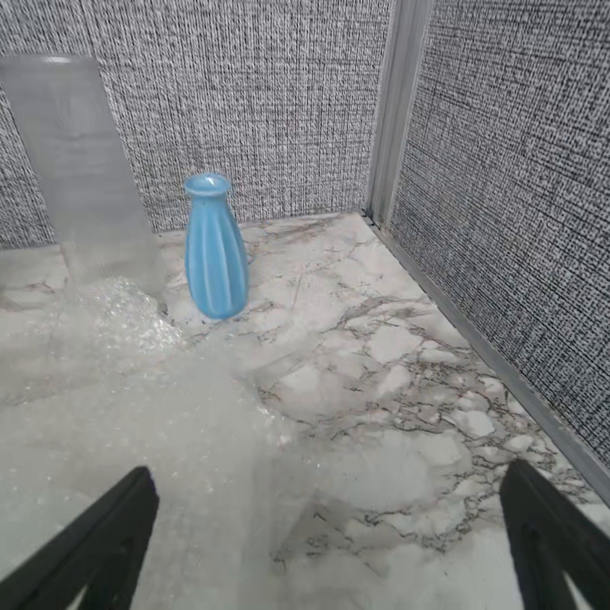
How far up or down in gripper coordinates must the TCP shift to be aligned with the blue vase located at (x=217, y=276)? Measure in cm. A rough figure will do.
Go 4cm down.
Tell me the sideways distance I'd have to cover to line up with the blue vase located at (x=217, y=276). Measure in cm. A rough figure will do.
Should be 9cm to the left.
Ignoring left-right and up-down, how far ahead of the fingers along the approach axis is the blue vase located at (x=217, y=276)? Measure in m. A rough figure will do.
Around 0.23m to go.
